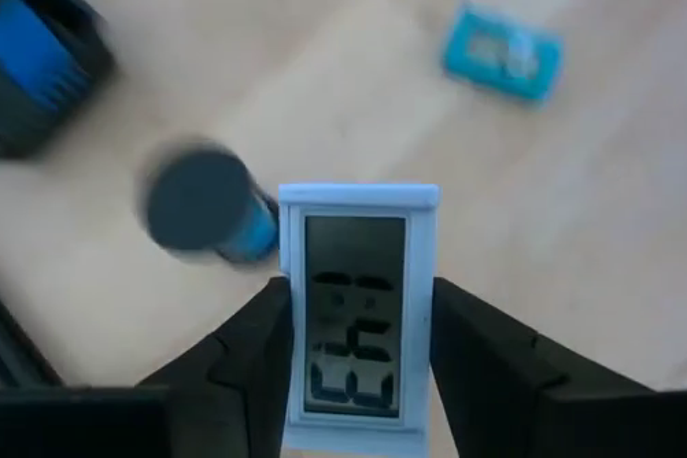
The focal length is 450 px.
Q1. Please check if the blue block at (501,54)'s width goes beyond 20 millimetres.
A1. yes

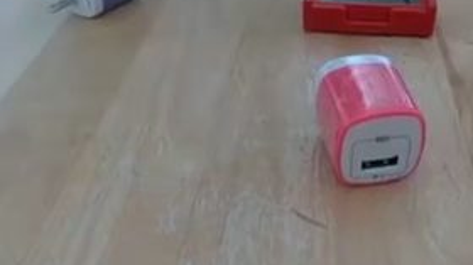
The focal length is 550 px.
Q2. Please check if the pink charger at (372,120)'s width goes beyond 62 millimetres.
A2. no

